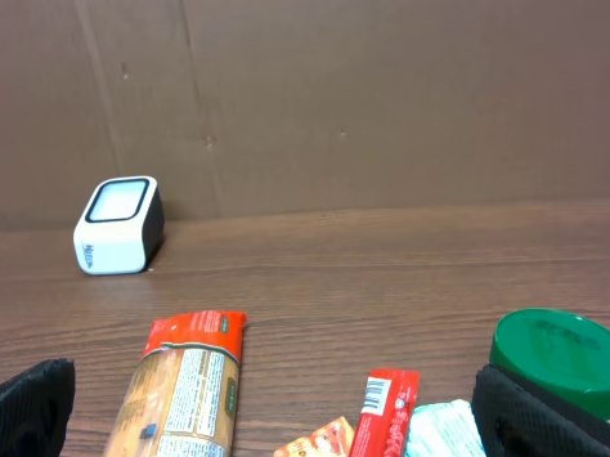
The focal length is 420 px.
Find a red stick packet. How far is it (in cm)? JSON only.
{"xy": [391, 386], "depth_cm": 27.4}
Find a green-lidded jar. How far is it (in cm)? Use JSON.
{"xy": [552, 345], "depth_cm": 22.9}
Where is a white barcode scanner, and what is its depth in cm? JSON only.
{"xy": [117, 233], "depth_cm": 50.5}
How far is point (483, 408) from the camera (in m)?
0.090
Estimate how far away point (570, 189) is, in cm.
58.4
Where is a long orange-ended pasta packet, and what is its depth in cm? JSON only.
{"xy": [178, 412], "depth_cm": 27.6}
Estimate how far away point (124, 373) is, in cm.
36.5
